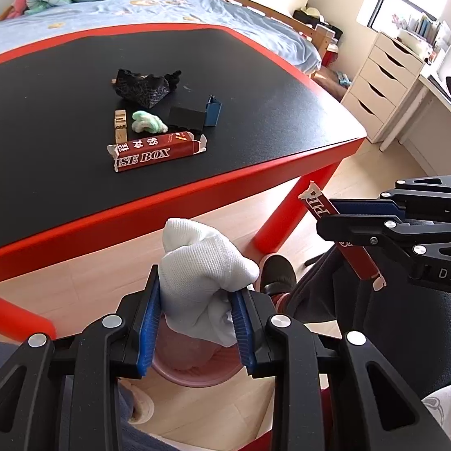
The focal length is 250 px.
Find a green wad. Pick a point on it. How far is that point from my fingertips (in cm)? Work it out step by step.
Where the fingertips would meet: at (195, 277), depth: about 13.1 cm
Green wad: at (148, 122), depth: about 23.9 cm
Forward = object depth - fingertip depth = 23.9 - 13.1 = 10.8 cm
Right of the fingertips: about -4.7 cm
Down from the fingertips: about -12.5 cm
Straight-line distance = sqrt(forward^2 + right^2 + down^2) = sqrt(10.8^2 + (-4.7)^2 + (-12.5)^2) = 17.2 cm
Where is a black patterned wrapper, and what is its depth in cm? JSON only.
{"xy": [144, 89], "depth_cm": 26.0}
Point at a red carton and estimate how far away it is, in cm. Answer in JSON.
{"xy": [352, 255], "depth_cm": 14.3}
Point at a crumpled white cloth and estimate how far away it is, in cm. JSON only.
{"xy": [201, 275], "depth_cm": 9.2}
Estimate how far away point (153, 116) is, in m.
0.25
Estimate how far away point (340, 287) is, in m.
0.29
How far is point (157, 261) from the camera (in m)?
0.67
